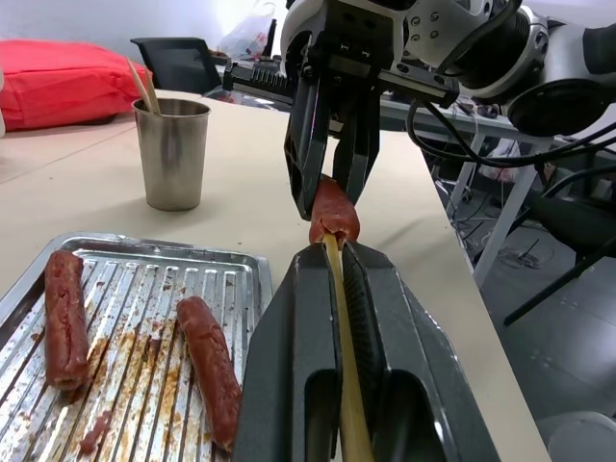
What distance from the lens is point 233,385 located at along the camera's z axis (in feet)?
0.575

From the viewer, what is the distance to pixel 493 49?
25.6cm

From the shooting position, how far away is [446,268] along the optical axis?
0.324 m

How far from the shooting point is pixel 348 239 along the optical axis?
11.6cm

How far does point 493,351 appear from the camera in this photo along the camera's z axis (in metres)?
0.247

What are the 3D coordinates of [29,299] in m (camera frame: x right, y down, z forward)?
(-0.158, 0.039, 0.213)

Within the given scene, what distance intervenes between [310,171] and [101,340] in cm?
14.7

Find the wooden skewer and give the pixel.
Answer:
(347, 356)

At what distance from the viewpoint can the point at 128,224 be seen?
0.312 metres

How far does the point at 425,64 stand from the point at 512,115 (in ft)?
0.290

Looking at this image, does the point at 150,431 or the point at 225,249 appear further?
the point at 225,249

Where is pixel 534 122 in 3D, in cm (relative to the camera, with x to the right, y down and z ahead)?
(17.9, -8.6, 29.5)

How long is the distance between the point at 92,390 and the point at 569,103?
0.350 meters

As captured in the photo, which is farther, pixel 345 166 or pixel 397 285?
pixel 345 166

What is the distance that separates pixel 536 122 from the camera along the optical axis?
0.968 ft

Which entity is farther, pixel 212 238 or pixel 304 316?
pixel 212 238

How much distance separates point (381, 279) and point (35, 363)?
189mm

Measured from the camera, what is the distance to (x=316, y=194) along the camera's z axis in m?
0.148
